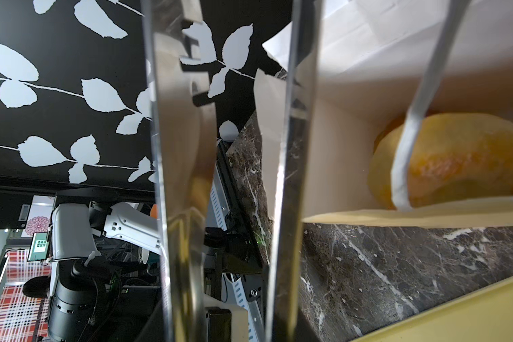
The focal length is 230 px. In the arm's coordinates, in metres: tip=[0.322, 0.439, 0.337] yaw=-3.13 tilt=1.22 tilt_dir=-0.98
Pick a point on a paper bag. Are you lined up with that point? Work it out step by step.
Paper bag: pixel (380, 30)
Spot straight below the gripper: (461, 269)
Gap right in the image ≈ 0.059 m (measured parallel to the ground, though from here the point appears left of the landing spot)
Gap up in the image ≈ 0.132 m
Image right, in the arm's axes = (cos(yaw), sin(yaw)) = (cos(-3.13), sin(-3.13)) = (-1.000, -0.012)
Image up, in the arm's axes = (-sin(yaw), cos(yaw)) = (0.012, -1.000)
Move = gap right × image right + gap up × image up = 0.059 × (-1.000, -0.012) + 0.132 × (0.012, -1.000) = (-0.057, -0.133) m
New position = tip + move = (0.322, 0.439) + (-0.057, -0.133) = (0.265, 0.306) m
Distance to move = √((-0.057)² + (-0.133)²) = 0.145 m
Lined up (within 0.02 m)? 0.145 ≥ 0.02, so no
